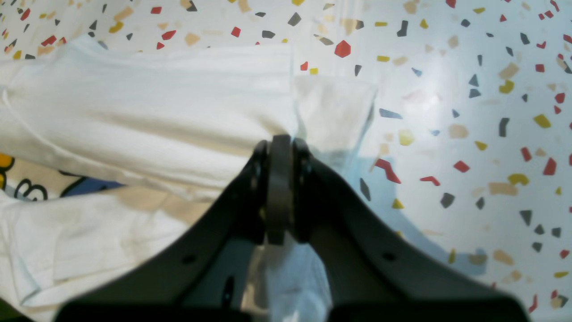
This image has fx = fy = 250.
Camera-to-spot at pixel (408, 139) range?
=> 17.6 cm
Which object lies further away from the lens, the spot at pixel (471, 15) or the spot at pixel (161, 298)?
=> the spot at pixel (471, 15)
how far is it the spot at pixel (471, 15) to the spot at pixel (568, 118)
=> 10.5 cm
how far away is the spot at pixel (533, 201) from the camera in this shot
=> 16.1 cm
